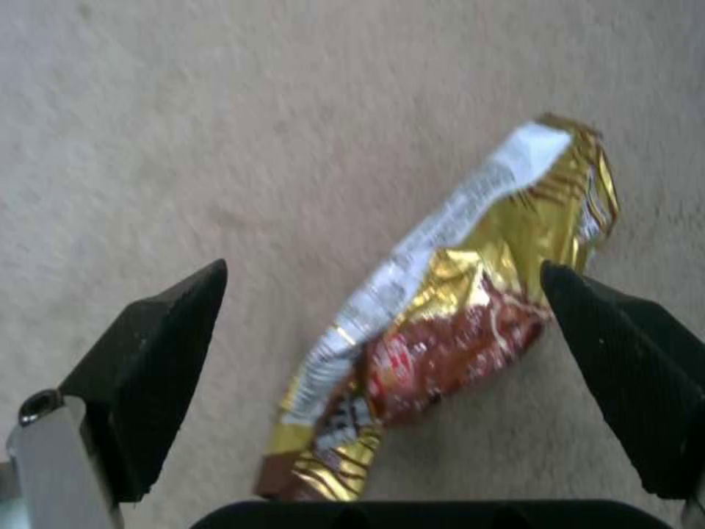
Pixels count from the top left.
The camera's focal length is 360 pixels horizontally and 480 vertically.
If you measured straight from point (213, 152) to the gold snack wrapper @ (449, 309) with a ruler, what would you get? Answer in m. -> Approx. 0.148m.
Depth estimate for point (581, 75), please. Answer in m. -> Approx. 0.240m.
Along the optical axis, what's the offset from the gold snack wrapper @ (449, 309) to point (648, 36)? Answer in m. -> Approx. 0.091m.
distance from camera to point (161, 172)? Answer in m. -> Approx. 0.202m.
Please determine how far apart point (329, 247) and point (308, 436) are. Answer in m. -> Approx. 0.072m.
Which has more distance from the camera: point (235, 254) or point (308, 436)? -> Point (235, 254).
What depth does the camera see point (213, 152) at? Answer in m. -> Approx. 0.208m.
